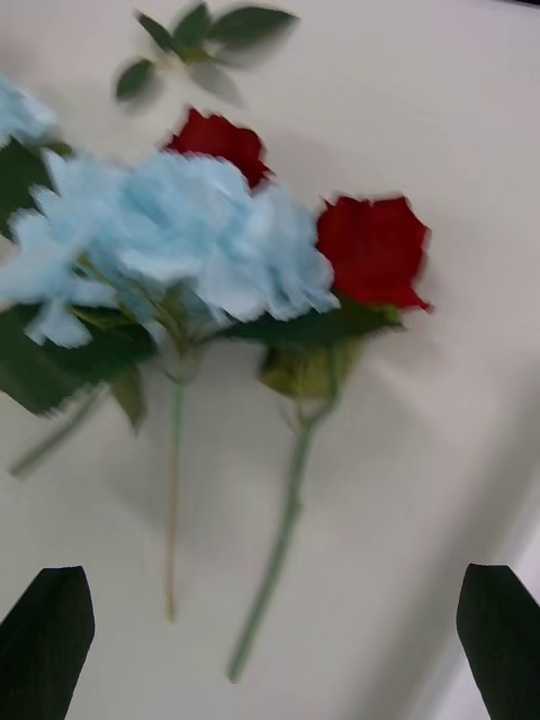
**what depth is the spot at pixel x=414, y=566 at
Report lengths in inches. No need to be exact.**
10 inches.

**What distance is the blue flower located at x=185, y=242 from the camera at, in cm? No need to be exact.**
23 centimeters.

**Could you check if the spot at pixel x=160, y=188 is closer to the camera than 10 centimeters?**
No.

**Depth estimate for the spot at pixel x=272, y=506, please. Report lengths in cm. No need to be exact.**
29 centimeters.

